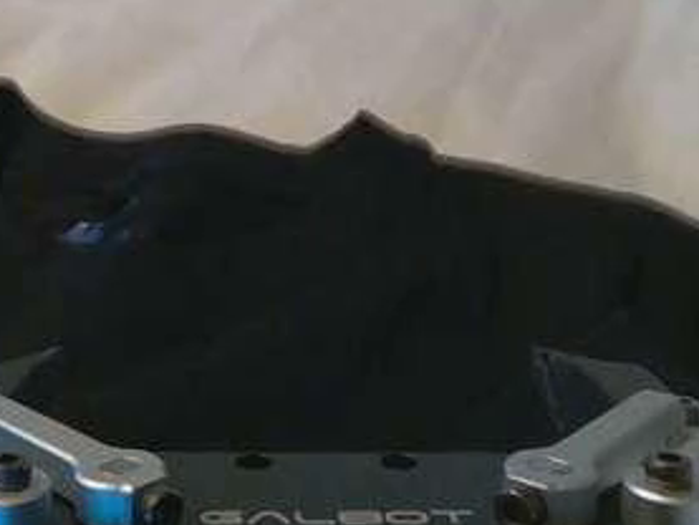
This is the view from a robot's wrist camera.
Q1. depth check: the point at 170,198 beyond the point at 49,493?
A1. yes

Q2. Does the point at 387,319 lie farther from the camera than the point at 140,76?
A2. no

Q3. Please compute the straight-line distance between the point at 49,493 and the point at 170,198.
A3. 21.8 cm

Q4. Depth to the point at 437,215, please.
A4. 32.9 cm

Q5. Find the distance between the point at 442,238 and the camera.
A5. 32.3 cm

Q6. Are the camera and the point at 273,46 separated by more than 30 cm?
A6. yes

